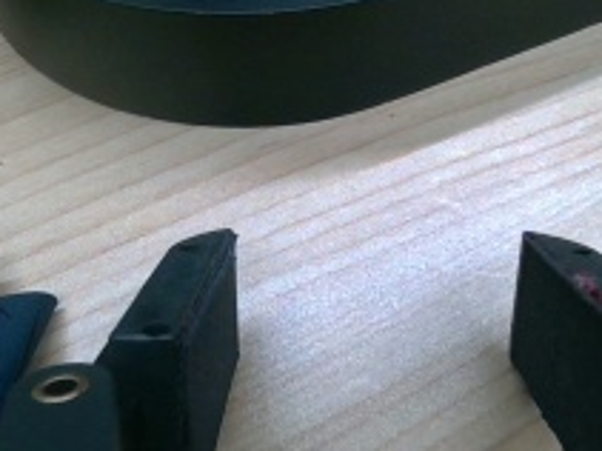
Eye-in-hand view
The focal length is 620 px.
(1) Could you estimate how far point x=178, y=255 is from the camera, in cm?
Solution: Around 8.6 cm.
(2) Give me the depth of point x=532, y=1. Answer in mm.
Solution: 133 mm from the camera.
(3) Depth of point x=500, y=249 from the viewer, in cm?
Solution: Depth: 11.9 cm.
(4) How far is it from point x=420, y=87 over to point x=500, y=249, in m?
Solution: It comes to 0.043 m.
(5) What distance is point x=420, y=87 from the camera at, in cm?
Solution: I'd estimate 14.0 cm.
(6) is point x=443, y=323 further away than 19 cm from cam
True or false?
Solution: false
